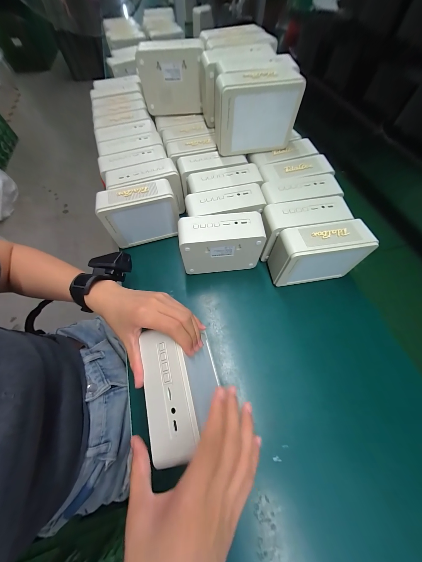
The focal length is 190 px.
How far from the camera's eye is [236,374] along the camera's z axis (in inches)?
11.93

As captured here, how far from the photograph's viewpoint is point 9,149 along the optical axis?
5.605 ft

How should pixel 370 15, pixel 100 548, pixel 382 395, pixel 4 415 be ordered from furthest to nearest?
pixel 370 15
pixel 100 548
pixel 382 395
pixel 4 415

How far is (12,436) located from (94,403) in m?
0.163

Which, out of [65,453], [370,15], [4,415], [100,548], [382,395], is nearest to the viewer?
[4,415]

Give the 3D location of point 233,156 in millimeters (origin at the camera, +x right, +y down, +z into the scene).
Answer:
(44, -250, 384)

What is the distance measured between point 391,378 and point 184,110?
2.289 feet

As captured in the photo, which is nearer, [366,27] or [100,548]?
[100,548]

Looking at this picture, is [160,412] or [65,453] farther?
[65,453]

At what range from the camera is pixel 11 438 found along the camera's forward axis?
16.8 centimetres

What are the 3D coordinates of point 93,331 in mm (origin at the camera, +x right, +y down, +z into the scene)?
(-251, 107, 409)

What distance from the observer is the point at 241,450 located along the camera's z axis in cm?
17.5

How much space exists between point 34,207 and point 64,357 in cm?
179.0

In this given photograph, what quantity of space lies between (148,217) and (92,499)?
1.663 ft

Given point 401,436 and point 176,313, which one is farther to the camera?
point 401,436

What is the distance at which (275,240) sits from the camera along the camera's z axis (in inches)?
12.93

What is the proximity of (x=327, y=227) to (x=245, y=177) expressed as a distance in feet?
0.560

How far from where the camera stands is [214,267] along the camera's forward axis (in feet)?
1.208

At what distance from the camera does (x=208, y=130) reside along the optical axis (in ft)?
1.412

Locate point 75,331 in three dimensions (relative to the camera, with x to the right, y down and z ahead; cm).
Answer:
(-28.2, 10.6, 40.0)

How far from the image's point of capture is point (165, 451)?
0.609 feet

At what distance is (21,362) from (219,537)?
0.781 feet

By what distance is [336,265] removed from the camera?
0.332 metres
